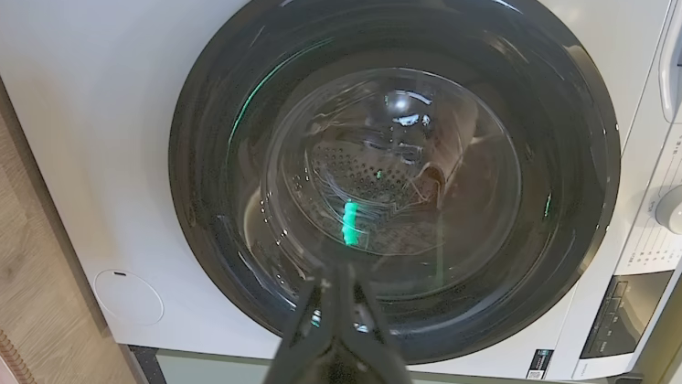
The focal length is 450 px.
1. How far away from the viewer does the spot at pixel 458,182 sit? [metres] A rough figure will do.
Roughly 0.51m.
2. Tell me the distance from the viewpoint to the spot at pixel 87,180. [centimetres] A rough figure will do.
Roughly 58cm.
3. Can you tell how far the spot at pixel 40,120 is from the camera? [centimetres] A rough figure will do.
Roughly 55cm.
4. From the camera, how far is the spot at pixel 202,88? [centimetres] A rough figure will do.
Roughly 46cm.
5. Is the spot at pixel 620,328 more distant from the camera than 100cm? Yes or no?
No.
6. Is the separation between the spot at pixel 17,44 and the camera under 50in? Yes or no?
Yes.
